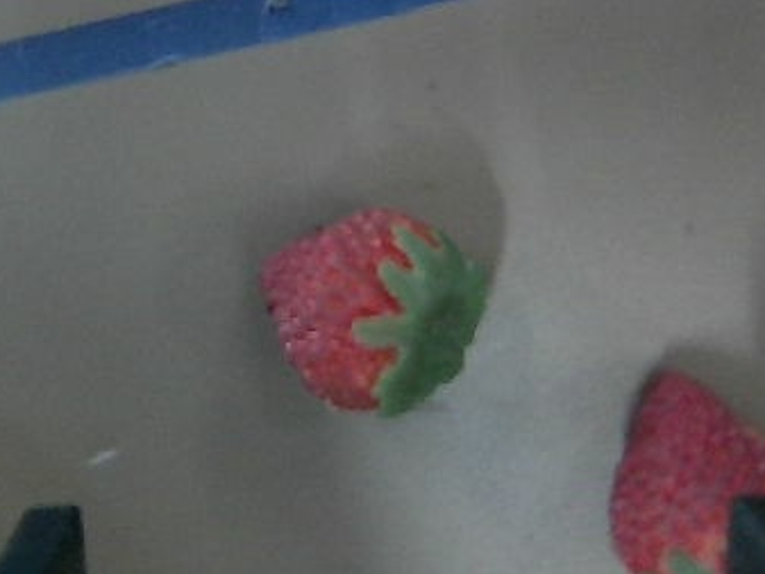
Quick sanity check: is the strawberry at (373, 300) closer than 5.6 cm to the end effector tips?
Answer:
Yes
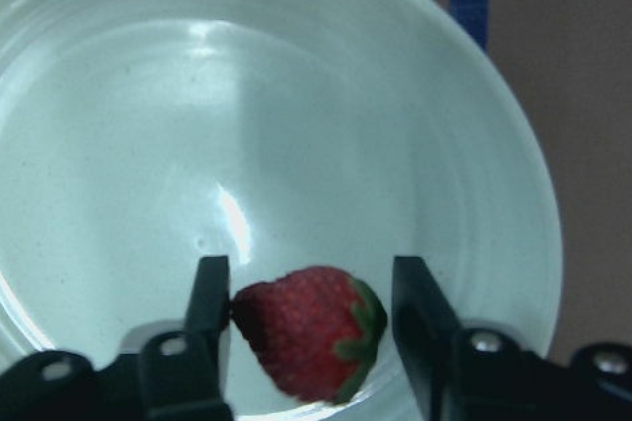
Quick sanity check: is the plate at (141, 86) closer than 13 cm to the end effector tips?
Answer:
Yes
